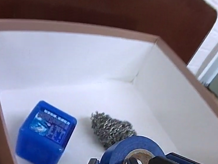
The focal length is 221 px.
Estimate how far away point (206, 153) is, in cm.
34.4
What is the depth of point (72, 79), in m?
0.370
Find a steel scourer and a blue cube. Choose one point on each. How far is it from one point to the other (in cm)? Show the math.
Steel scourer: pixel (110, 130), depth ≈ 31.2 cm
Blue cube: pixel (46, 136), depth ≈ 22.8 cm
Gap in the image plane ≈ 6.8 cm
Depth gap = 31.2 - 22.8 = 8.4 cm
Distance = √(gap in the image plane² + depth gap²) = √(6.8² + 8.4²) = 10.8 cm
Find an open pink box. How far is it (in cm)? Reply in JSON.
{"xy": [165, 63], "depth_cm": 39.2}
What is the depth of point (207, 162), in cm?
34.3
